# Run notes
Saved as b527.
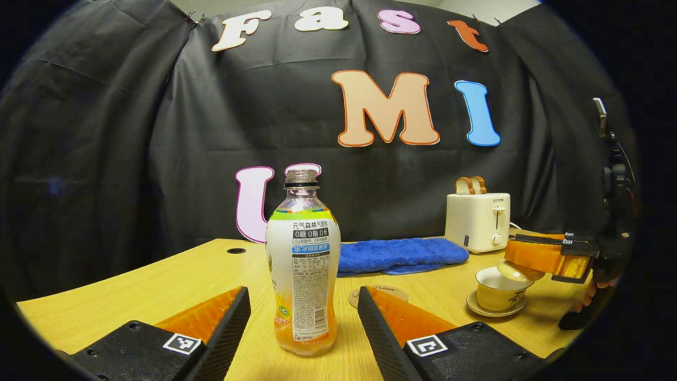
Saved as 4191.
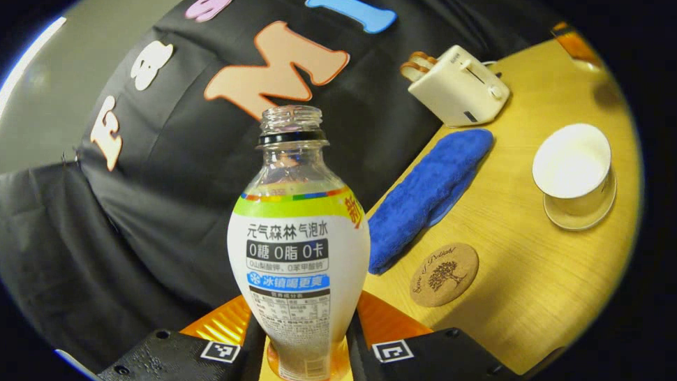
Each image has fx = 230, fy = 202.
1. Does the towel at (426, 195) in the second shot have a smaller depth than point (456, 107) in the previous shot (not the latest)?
yes
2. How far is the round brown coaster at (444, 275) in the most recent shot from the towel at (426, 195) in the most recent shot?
0.156 meters
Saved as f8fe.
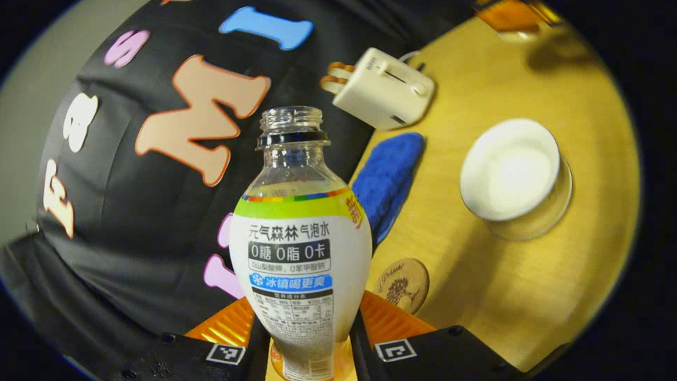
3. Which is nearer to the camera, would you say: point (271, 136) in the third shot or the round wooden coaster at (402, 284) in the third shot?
point (271, 136) in the third shot
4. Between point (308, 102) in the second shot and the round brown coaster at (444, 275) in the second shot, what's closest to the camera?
the round brown coaster at (444, 275) in the second shot
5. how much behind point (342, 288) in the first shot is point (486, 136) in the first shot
0.357 meters
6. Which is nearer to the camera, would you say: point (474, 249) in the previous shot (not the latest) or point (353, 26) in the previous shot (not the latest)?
point (474, 249) in the previous shot (not the latest)
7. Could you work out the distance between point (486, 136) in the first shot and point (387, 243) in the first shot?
0.598 meters
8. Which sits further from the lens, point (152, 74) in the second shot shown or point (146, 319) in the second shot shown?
point (152, 74) in the second shot shown
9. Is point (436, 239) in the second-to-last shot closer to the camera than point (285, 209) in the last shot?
no
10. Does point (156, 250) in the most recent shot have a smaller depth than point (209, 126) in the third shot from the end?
yes
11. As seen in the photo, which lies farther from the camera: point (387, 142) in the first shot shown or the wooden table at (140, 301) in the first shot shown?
point (387, 142) in the first shot shown
